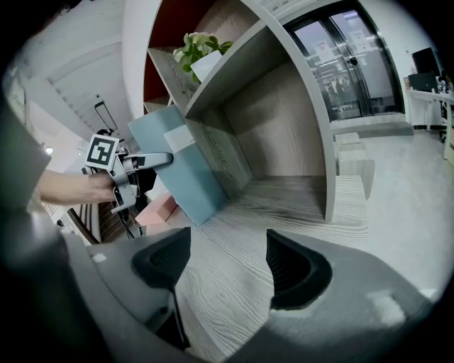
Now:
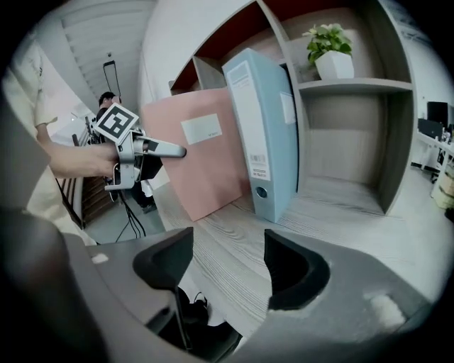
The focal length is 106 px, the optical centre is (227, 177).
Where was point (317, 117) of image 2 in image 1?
[236, 122]
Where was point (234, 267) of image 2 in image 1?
hidden
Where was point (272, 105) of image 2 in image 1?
[154, 149]
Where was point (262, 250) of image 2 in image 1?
hidden
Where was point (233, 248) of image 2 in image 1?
hidden
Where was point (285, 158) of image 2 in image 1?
[184, 177]
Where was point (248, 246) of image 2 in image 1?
hidden
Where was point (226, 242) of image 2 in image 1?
hidden
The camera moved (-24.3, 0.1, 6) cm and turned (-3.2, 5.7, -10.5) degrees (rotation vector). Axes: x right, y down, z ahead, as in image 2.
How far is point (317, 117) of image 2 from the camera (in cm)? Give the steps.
Match in image 1: (236, 122)
Lens distortion: too large to triangulate
Estimated depth ~ 24.1 cm
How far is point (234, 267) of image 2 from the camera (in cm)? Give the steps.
Match in image 1: hidden, so can't triangulate
Estimated depth ~ 15.9 cm
